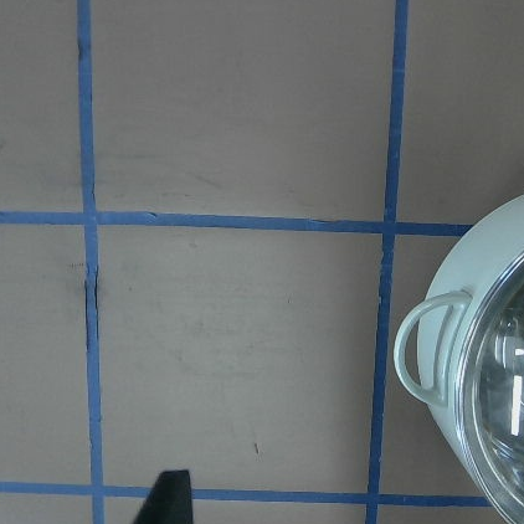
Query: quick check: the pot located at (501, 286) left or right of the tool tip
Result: right
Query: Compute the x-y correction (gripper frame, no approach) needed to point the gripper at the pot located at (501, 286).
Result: right by 9.3 cm, up by 3.3 cm
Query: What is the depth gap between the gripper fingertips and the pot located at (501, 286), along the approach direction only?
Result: 17.4 cm
